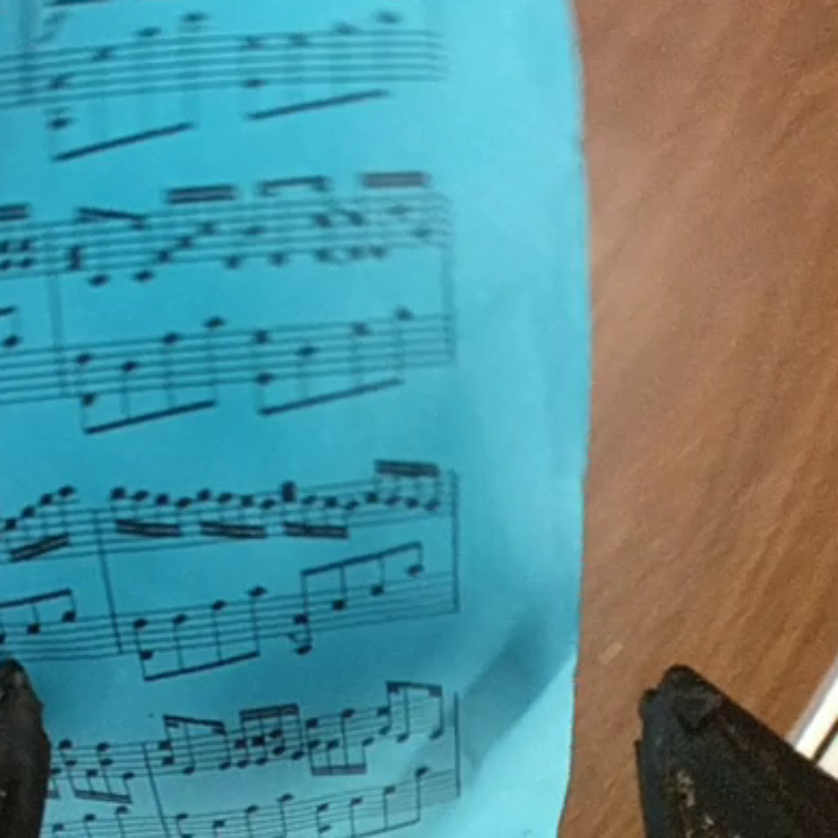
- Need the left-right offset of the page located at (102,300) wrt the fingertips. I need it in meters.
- Left by 0.03 m.
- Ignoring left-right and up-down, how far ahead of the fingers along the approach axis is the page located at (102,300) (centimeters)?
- About 2 cm.
